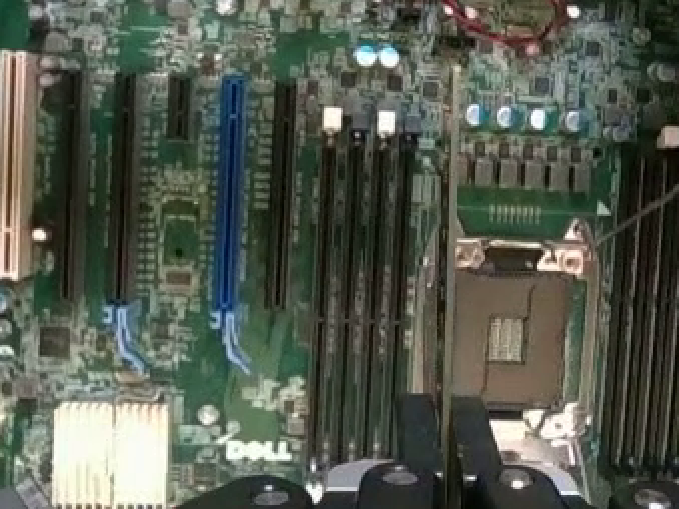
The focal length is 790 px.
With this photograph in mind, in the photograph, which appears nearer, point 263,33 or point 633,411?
point 263,33

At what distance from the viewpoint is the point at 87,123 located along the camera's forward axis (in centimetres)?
31.1

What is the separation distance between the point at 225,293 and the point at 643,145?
0.601ft

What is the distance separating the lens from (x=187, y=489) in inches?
13.13

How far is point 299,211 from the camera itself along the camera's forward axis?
12.66 inches

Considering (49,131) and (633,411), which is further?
(633,411)

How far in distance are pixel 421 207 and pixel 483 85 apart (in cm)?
5.6

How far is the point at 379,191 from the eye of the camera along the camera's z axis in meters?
0.32

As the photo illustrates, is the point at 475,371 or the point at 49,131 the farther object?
the point at 475,371

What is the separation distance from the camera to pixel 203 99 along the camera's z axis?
1.029ft

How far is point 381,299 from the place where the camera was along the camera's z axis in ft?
1.07

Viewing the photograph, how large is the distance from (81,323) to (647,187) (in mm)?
239

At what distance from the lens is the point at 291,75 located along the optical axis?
31.4 centimetres

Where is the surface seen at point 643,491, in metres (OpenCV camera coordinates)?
(0.041, 0.032, 0.106)

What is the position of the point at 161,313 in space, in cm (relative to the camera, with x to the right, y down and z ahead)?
(-7.1, 2.3, 32.3)

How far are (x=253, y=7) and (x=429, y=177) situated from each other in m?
0.10

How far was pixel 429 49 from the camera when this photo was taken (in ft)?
1.03

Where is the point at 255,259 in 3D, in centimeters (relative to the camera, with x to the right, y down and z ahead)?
(-3.4, 0.2, 32.3)

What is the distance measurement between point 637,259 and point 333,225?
0.428 feet

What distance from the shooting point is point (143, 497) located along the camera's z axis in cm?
32.9

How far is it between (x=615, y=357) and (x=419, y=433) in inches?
9.10
